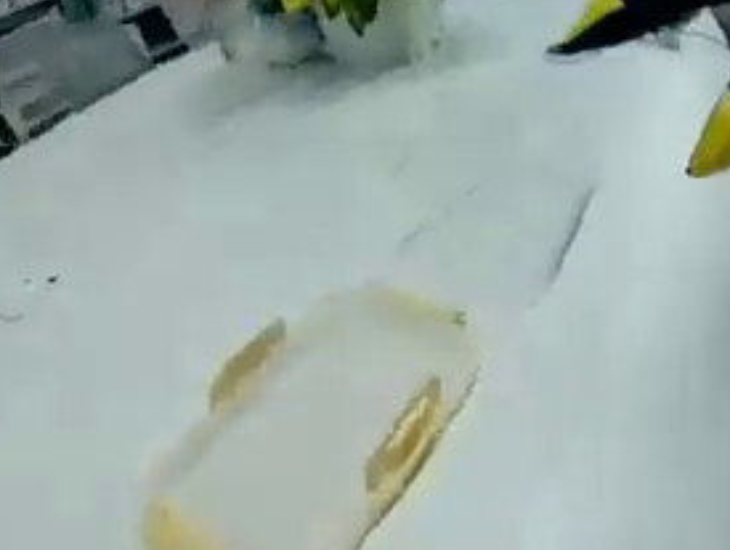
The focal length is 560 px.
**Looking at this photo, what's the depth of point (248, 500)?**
23.5 centimeters.

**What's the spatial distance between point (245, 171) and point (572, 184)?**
32.2 centimeters.

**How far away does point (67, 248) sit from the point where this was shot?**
50.8 centimeters.

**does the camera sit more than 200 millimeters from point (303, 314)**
Yes.

